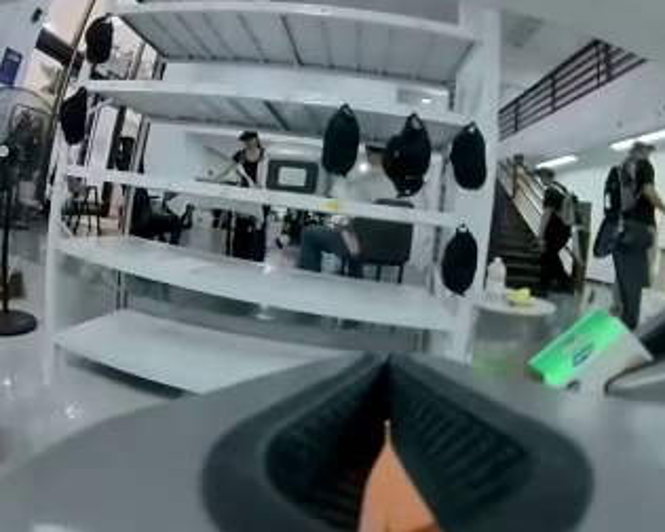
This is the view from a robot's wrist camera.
**Say the depth of the surface at (345, 254).
1) 2.13 meters
2) 1.47 meters**
1) 2.13 meters

**the surface at (349, 11) vs the surface at (554, 104), which is further away
1) the surface at (554, 104)
2) the surface at (349, 11)**
1) the surface at (554, 104)

**Tell me the distance from the viewpoint to the surface at (112, 11).
1) 1.17 meters
2) 1.70 meters
3) 2.45 meters**
1) 1.17 meters

**Give the depth of the surface at (231, 372) relative to the camera.
1) 2.30 meters
2) 1.55 meters**
2) 1.55 meters

**the camera and the surface at (539, 83) less than 7 meters apart?
1) Yes
2) No**
1) Yes

**Say how far the surface at (231, 372) is from the surface at (345, 254).
1) 0.23 meters
2) 0.37 meters
3) 1.01 meters
4) 0.61 meters**
3) 1.01 meters

**Is distance camera to the surface at (307, 136) smaller than 3 meters?
1) No
2) Yes**
2) Yes

